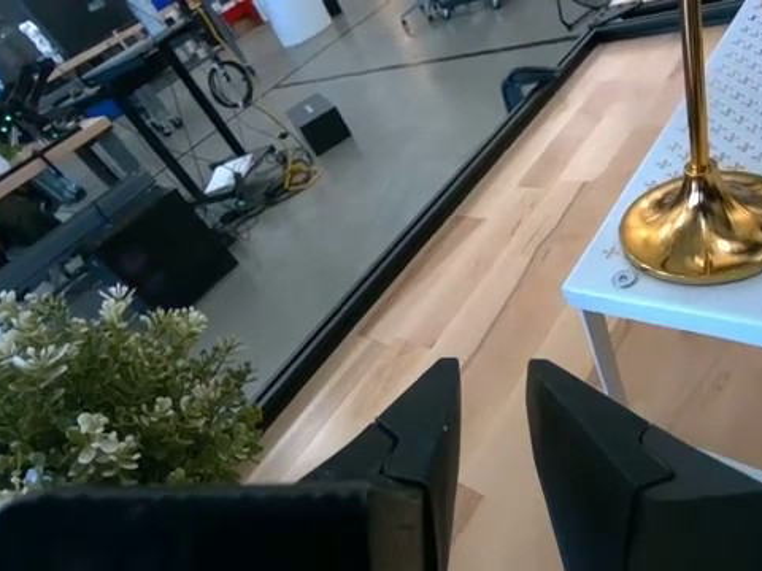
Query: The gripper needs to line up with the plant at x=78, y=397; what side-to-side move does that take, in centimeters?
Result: left 19.5
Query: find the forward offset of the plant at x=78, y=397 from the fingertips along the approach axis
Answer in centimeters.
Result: 12.4
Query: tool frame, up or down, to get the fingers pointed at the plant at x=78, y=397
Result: down
